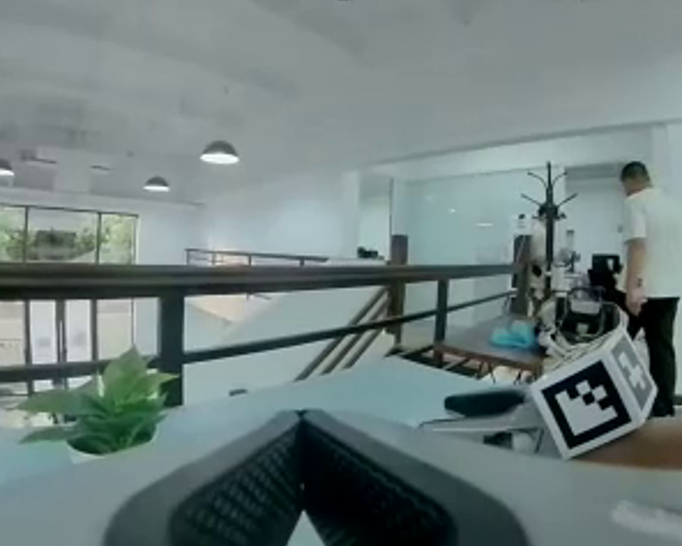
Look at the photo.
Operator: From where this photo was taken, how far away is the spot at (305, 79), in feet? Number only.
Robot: 15.1
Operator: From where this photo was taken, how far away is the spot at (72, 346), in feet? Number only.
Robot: 20.2
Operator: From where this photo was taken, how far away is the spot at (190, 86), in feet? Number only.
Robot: 14.3
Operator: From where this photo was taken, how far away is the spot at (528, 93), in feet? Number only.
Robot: 9.3
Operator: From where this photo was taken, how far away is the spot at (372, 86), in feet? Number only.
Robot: 13.0
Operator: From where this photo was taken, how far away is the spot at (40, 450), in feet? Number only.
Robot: 1.3
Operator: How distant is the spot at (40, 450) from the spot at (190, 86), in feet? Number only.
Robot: 17.4
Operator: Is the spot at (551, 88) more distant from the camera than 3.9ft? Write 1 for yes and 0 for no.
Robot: 1
